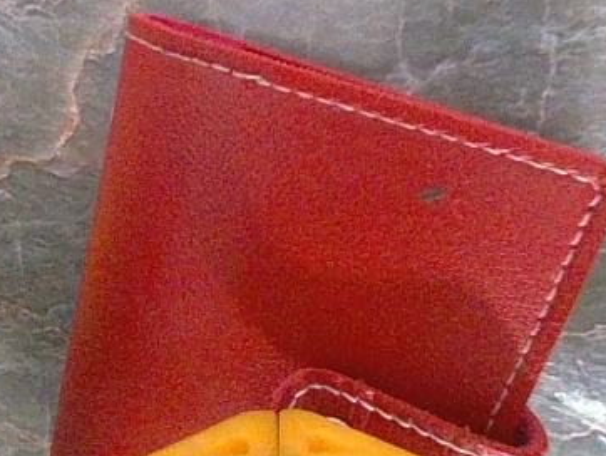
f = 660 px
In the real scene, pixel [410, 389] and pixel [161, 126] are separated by 5.3 cm, point to point.
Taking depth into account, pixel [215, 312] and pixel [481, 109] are 5.1 cm apart.
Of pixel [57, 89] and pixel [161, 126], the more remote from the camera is pixel [57, 89].
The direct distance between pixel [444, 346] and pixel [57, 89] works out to 8.1 cm.
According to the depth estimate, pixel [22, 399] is 14.3 cm from the camera.
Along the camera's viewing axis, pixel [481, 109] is 10.1 cm out.
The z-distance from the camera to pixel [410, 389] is 9.9 cm.
